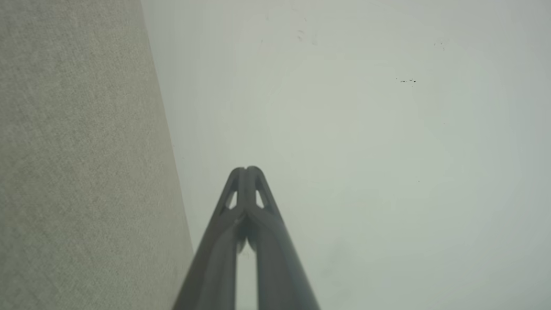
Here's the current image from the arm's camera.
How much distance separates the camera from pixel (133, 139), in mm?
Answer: 265 mm
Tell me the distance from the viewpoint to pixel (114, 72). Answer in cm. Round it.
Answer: 23 cm
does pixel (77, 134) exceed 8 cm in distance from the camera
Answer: yes
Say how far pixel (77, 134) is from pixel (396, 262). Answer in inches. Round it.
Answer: 39 in
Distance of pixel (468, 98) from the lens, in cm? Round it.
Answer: 63 cm
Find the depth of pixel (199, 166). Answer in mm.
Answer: 686 mm
